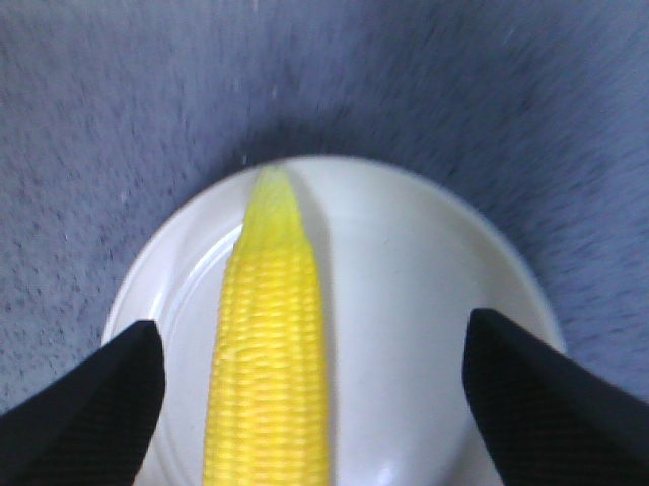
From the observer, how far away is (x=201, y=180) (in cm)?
25.8

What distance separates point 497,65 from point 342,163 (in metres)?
0.09

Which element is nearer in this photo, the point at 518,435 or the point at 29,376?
the point at 518,435

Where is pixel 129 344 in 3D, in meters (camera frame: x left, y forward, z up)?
(0.036, 0.099, -0.024)

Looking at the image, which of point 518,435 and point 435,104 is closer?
point 518,435

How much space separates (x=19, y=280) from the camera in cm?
27.6

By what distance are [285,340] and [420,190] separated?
8.1 centimetres

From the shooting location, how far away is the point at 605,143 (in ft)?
0.71

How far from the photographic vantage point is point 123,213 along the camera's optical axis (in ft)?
0.87

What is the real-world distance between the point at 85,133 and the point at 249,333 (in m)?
0.16

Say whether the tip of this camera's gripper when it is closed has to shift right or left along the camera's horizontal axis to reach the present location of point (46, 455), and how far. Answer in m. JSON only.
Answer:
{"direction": "left", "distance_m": 0.035}

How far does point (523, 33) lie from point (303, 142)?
0.368ft

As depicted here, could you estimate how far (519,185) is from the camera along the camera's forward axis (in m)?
0.22

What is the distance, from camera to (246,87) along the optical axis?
10.10 inches

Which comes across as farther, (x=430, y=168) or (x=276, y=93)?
(x=276, y=93)

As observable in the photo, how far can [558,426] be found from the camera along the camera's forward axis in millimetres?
77

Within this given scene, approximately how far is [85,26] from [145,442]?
25.7cm

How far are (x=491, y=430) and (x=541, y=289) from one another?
0.13m

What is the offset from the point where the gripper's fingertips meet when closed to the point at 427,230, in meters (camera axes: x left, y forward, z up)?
(-0.047, 0.086, 0.027)

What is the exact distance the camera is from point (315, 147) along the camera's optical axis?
0.807 ft

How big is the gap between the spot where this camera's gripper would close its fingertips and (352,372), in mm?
113

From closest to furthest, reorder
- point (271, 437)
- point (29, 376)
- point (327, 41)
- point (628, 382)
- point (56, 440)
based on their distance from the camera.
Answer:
point (56, 440)
point (271, 437)
point (628, 382)
point (327, 41)
point (29, 376)

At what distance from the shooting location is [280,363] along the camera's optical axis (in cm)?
18.9

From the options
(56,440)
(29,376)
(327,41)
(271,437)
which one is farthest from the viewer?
(29,376)

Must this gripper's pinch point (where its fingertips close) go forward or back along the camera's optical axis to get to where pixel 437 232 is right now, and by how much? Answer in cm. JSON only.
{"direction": "forward", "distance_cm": 8.4}

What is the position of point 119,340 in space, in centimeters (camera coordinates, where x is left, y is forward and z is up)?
(3.8, 9.9, -2.3)

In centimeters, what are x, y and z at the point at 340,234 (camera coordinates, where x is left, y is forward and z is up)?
(-1.3, 22.6, -0.5)
